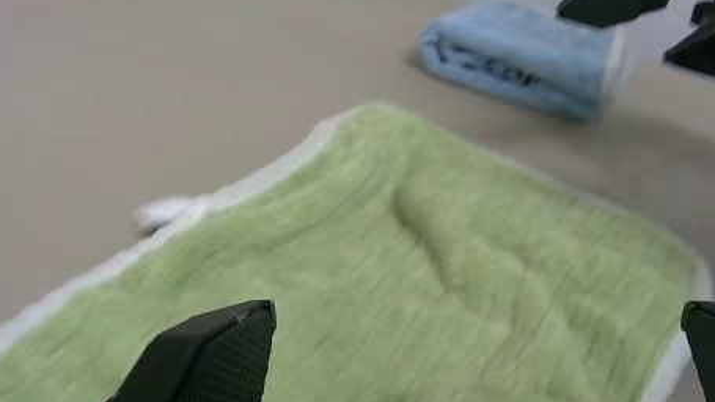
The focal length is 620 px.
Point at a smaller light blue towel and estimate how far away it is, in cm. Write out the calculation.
Location: (528, 57)
Edge pixels: (425, 28), (616, 81)
Apparent size = √((616 - 425)² + (81 - 28)²) = 198 px
Real size ≈ 13.9 cm
Depth = focal length × real size / apparent size = 620 × 13.9 / 198 = 43.5 cm
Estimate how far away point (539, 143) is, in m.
0.397
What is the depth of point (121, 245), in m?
0.223
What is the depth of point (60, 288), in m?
0.187
